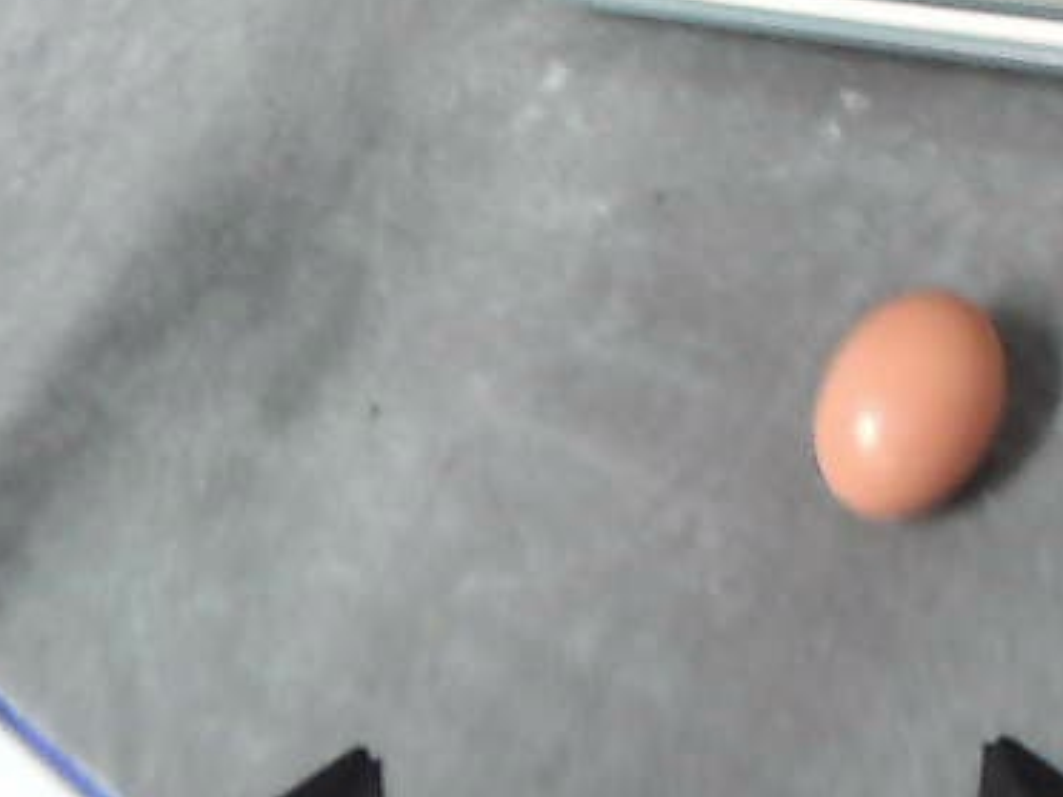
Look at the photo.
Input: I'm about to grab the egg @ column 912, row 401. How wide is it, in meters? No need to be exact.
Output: 0.04m.
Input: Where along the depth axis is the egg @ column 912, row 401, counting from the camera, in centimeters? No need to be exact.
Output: 31cm.
